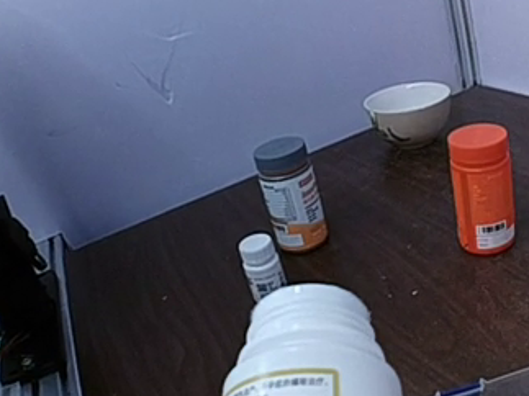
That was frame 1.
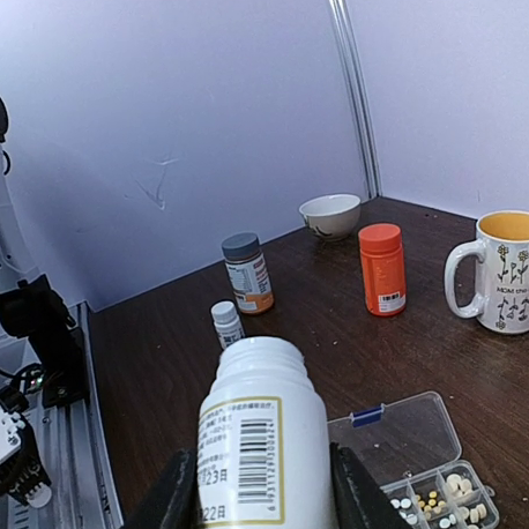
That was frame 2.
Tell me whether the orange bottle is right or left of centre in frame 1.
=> Right.
